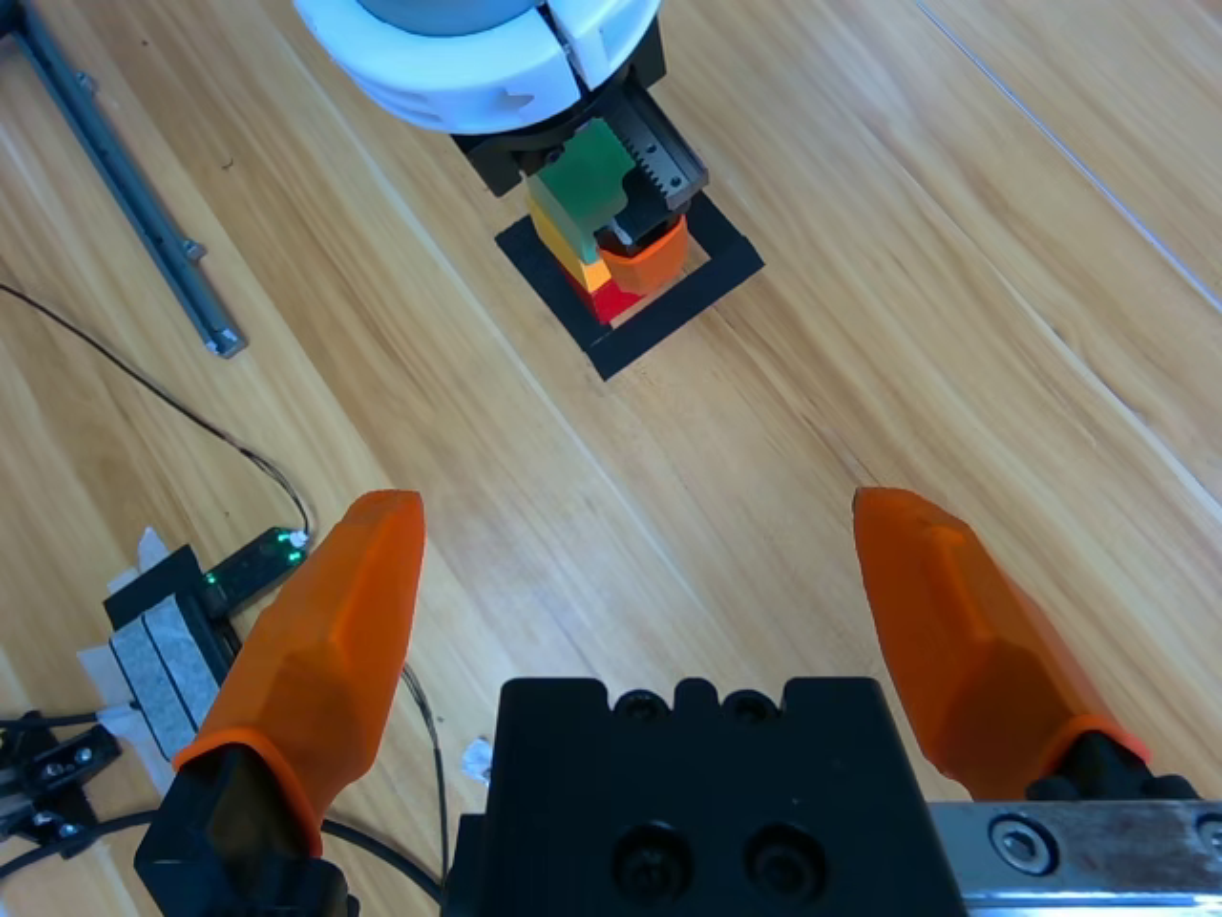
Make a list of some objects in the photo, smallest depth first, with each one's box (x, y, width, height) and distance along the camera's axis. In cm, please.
1. yellow block: [527, 195, 84, 97], 33.4 cm
2. red block: [561, 266, 82, 59], 36.8 cm
3. black square frame: [496, 193, 268, 187], 38.6 cm

